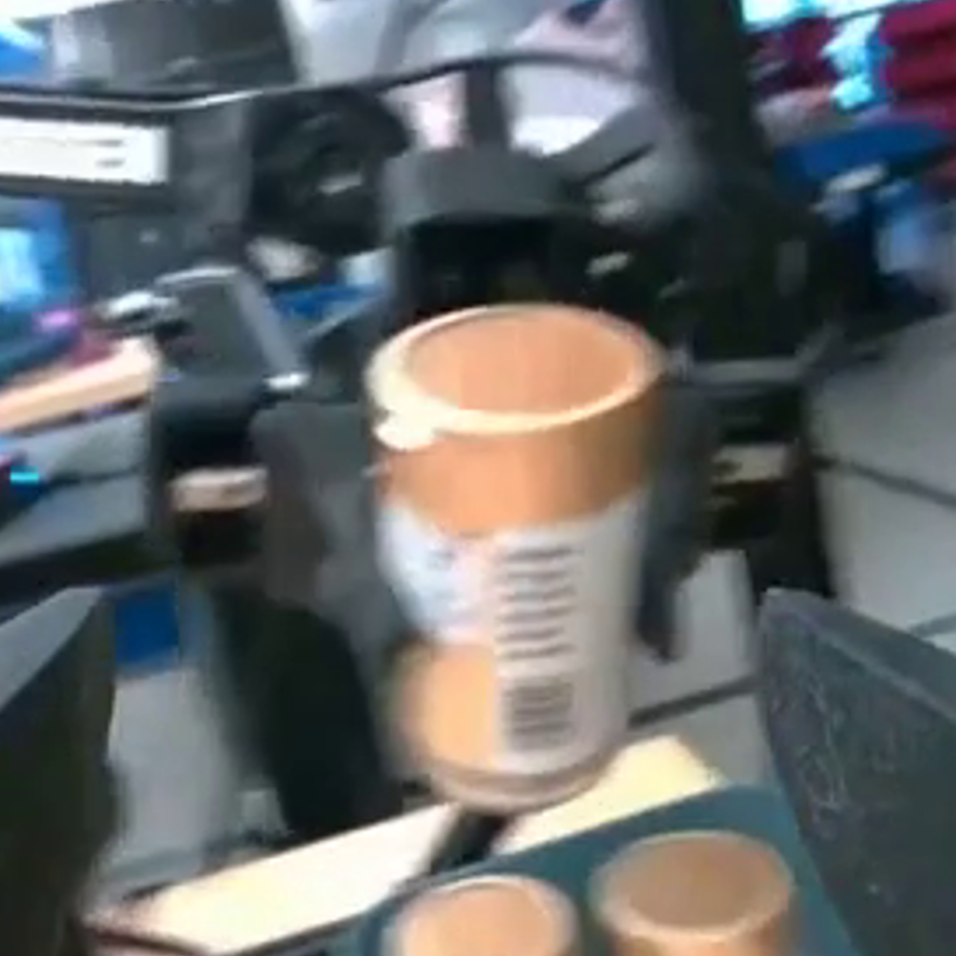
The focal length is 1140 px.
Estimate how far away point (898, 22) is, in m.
4.50
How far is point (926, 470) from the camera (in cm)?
353.3
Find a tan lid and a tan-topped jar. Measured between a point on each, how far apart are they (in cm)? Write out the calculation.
Tan lid: at (695, 891), depth ≈ 36.9 cm
Tan-topped jar: at (516, 383), depth ≈ 24.9 cm
Offset across the image ≈ 17.6 cm
Depth offset = 36.9 - 24.9 = 12.0 cm
Total distance = √(offset across the image² + depth offset²) = √(17.6² + 12.0²) = 21.3 cm
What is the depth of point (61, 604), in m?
0.10
